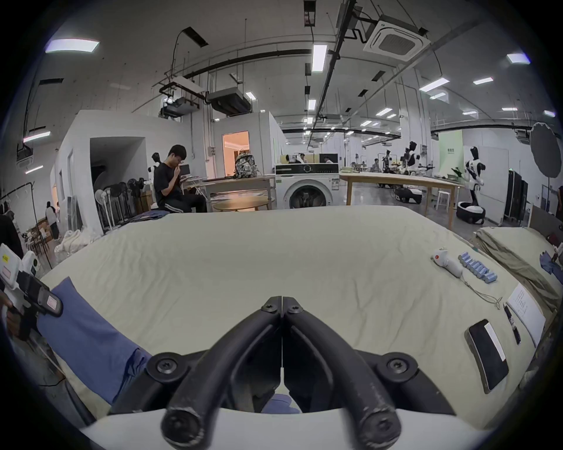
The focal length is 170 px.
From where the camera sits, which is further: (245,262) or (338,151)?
(338,151)

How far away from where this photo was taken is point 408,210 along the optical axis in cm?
86.3

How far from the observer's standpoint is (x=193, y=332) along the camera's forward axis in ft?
0.805

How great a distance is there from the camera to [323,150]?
24.360 feet

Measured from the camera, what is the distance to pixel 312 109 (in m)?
6.212

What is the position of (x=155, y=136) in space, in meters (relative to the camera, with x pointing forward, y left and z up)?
(3.813, 4.013, 2.812)

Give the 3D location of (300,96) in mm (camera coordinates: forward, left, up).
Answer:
(6659, -952, 6406)

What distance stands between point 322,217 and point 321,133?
26.136 feet

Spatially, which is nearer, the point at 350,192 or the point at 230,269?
the point at 230,269

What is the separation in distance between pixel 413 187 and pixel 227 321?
4.869 metres

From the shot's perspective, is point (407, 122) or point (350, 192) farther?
point (407, 122)

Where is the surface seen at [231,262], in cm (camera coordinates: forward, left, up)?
(47.6, 15.1, -11.4)

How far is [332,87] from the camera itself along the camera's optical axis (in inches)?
245.20

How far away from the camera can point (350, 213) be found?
86.2 cm

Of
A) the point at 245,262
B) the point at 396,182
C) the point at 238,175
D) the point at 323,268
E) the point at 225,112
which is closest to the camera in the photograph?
the point at 323,268

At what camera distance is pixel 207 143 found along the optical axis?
18.257 feet

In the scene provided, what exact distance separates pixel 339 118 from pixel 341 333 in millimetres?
9155

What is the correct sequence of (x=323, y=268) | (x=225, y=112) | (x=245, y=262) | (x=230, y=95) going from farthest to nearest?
(x=225, y=112), (x=230, y=95), (x=245, y=262), (x=323, y=268)

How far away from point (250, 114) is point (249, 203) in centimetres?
554.0

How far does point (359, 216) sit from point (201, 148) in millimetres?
6391

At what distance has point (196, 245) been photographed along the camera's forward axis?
1.950 ft

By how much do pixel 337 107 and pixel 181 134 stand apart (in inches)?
296.36

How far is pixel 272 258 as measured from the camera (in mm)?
490
